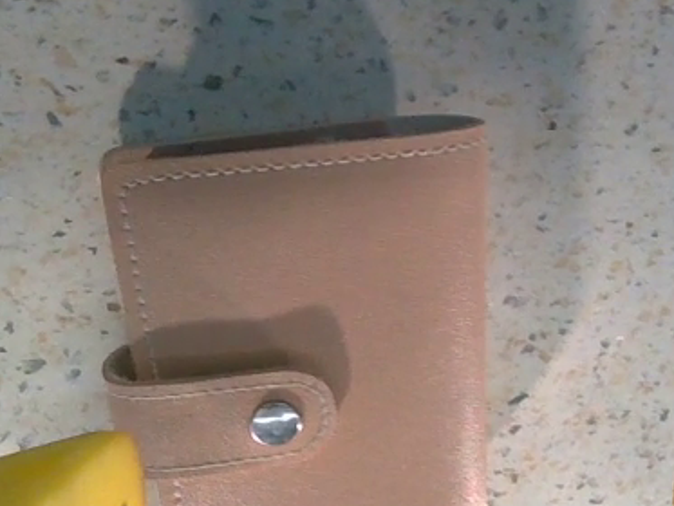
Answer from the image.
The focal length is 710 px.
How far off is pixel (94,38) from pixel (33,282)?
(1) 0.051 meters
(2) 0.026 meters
(1)
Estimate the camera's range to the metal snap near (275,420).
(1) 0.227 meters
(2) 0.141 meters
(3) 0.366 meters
(2)
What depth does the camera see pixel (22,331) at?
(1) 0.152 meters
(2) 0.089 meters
(1)
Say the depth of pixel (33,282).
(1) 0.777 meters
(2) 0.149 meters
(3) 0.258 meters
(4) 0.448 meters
(2)
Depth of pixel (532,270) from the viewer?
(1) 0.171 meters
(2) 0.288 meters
(1)
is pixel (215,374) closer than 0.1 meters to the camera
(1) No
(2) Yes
(1)
